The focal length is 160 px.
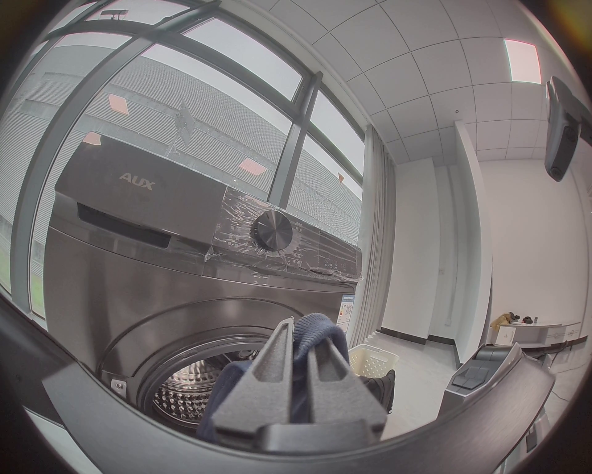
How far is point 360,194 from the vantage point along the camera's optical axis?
6.611 feet

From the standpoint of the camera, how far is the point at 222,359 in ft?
1.436

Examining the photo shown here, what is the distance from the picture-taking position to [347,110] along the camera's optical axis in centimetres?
182.8

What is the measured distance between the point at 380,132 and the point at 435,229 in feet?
5.434

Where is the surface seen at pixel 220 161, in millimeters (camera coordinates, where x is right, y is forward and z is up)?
(-481, 909, 479)

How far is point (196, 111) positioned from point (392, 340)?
3.164 meters

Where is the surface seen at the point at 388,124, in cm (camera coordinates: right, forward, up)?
(132.9, 178.7, 159.2)

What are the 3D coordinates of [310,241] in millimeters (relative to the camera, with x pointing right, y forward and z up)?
(26, 293, -9)

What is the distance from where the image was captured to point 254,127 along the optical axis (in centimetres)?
106.4

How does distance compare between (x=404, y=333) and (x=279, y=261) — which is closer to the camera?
(x=279, y=261)

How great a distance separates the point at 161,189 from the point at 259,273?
6.51 inches

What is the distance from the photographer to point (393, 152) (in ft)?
7.505

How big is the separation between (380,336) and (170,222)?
2649mm

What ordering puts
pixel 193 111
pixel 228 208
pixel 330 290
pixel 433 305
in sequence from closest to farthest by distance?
pixel 228 208 → pixel 330 290 → pixel 193 111 → pixel 433 305

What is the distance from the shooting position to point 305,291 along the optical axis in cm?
28.3

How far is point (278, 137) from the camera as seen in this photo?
1.209 metres

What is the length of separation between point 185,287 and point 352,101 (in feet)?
8.300

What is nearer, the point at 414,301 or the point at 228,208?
the point at 228,208

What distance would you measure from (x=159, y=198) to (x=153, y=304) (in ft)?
0.398

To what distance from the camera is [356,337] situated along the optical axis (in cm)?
147.1

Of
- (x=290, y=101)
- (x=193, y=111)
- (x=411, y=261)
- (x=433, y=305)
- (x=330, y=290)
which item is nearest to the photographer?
(x=330, y=290)

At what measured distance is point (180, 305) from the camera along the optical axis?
15.8 cm

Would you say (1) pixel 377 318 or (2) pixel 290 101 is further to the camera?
(1) pixel 377 318
